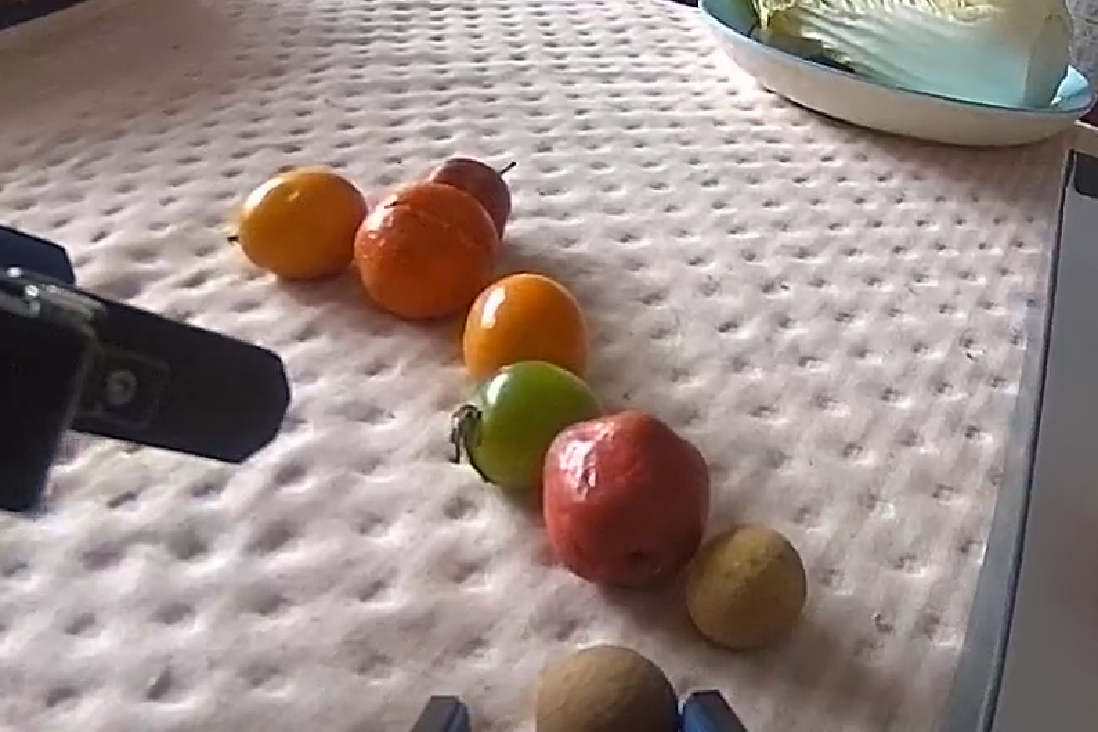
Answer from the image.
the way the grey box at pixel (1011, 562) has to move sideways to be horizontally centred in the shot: left.
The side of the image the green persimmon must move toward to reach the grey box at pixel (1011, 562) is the right.
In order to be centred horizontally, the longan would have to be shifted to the left.
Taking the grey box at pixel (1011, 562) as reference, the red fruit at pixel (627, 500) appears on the left side in the photo.
